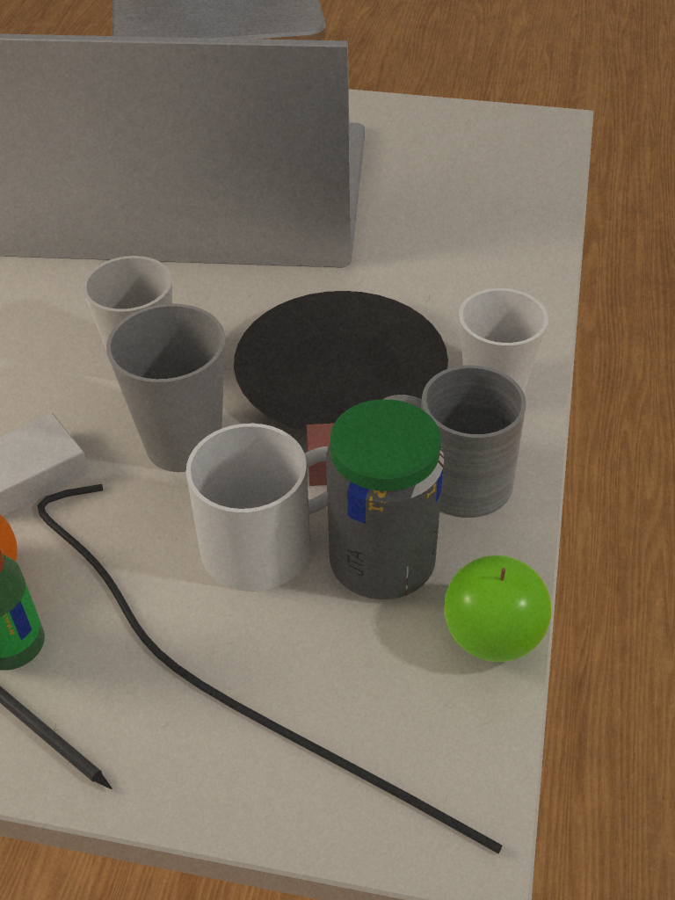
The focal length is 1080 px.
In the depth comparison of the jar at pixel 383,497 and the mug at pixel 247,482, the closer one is the jar.
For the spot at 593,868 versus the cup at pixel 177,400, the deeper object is the spot at 593,868.
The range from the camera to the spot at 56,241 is 992 mm.
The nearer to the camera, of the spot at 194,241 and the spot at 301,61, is the spot at 301,61.
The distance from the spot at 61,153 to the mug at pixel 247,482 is 350 mm.
